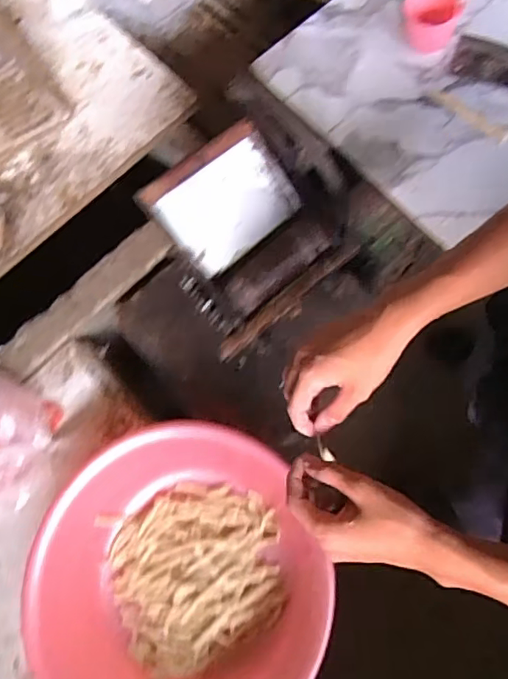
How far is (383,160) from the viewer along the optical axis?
0.742 m

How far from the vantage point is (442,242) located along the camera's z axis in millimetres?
706

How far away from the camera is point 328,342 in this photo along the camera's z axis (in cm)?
97.1

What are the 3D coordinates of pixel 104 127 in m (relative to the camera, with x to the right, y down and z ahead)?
(-0.295, -0.423, 1.075)

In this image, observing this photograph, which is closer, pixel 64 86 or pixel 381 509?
pixel 381 509

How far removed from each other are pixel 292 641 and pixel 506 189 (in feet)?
2.253

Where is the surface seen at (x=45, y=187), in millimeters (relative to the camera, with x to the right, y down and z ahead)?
(-403, -299, 1074)

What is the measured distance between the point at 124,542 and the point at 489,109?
861 millimetres

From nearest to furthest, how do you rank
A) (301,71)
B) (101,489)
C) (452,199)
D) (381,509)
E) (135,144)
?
(381,509)
(452,199)
(301,71)
(101,489)
(135,144)

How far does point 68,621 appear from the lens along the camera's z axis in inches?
34.60

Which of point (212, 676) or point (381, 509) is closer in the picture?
point (381, 509)

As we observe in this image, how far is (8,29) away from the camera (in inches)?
44.18

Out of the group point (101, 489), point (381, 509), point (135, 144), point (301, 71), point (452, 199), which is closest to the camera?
point (381, 509)

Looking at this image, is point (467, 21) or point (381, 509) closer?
point (381, 509)

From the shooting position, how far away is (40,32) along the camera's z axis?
3.764ft

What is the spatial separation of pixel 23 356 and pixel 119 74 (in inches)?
23.49

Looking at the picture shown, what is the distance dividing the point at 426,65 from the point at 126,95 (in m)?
0.622

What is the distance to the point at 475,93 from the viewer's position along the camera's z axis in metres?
0.734

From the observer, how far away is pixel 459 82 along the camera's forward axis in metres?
0.742

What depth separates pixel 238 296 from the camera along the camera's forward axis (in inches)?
28.52

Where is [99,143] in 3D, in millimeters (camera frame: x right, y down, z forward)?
(-303, -390, 1072)

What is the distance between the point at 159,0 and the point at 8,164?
2.014 feet

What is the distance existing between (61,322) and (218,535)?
1.532 feet
